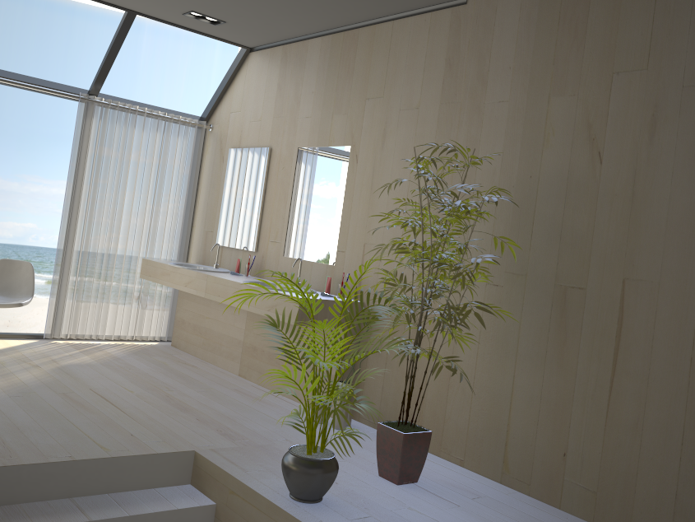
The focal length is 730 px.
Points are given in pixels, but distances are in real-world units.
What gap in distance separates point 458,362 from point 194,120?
12.2ft

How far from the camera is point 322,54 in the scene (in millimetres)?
5542

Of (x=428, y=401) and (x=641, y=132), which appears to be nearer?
(x=641, y=132)

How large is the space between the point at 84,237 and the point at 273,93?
2.04m

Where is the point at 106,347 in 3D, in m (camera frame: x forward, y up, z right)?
(6.19, -0.73, -2.04)

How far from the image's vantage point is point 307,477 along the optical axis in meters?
3.20

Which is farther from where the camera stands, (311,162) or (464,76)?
(311,162)

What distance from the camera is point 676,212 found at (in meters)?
3.34

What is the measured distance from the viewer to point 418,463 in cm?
375

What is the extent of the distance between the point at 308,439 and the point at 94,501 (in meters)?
1.02

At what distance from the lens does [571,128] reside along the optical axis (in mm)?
3795

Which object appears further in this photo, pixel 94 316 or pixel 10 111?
pixel 10 111

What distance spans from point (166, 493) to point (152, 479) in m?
0.10

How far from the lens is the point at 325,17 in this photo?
519 cm

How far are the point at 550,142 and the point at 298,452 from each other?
2.07 meters

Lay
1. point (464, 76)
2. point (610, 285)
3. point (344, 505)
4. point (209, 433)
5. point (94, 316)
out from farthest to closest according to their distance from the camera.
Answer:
point (94, 316) > point (464, 76) > point (209, 433) > point (610, 285) > point (344, 505)

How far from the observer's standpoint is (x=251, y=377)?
565cm

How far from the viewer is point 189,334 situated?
6.47 m

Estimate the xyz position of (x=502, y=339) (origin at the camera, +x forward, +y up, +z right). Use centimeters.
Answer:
(404, -43, 84)

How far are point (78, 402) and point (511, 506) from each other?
2541mm

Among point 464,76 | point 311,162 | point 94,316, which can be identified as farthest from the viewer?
point 94,316

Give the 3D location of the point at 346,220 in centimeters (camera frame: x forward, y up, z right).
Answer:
(514, 29, -1)

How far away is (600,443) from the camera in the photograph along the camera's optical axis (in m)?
3.55
